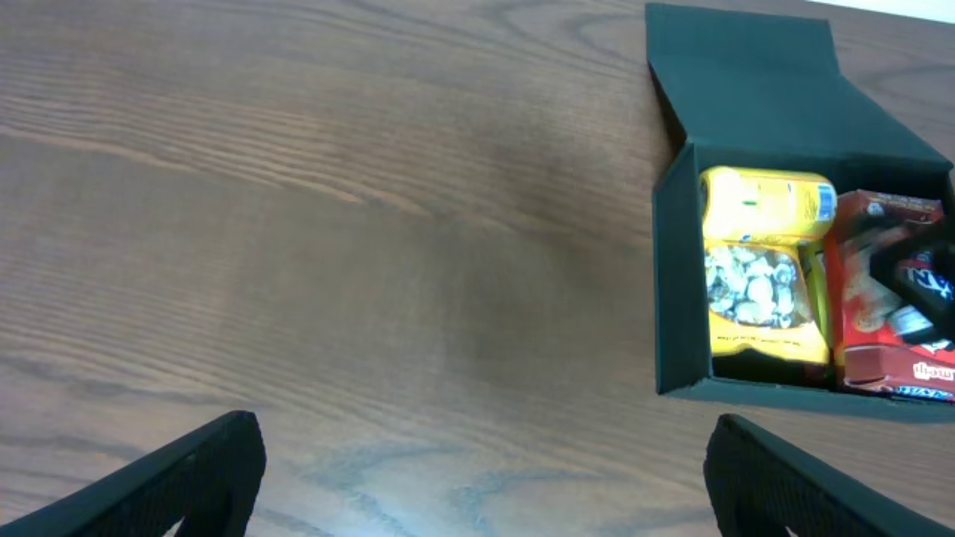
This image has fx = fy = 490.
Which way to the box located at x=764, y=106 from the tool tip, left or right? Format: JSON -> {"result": "right"}
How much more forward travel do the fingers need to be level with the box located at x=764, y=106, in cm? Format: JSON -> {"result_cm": 37.2}
